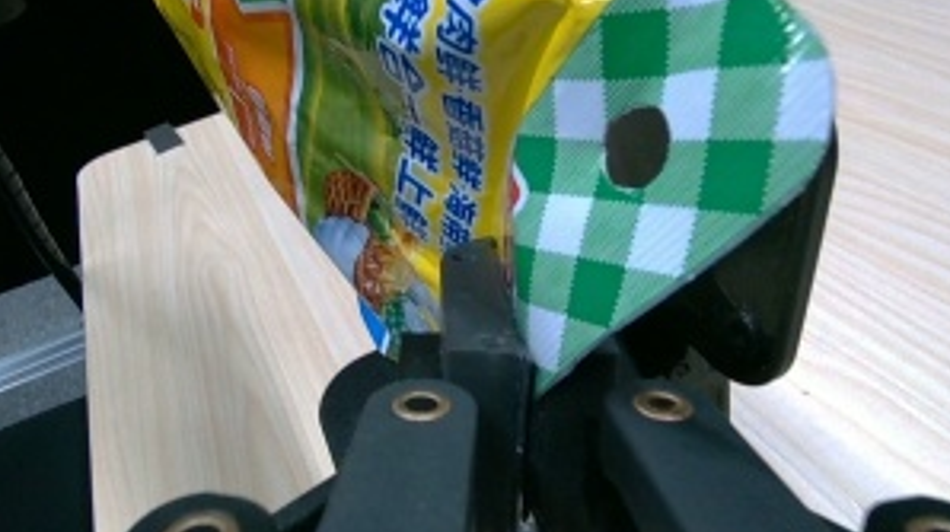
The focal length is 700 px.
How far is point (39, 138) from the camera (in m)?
1.15
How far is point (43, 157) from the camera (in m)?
1.17
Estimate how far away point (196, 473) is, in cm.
26.9
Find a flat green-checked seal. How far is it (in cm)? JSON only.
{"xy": [661, 170], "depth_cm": 6.8}
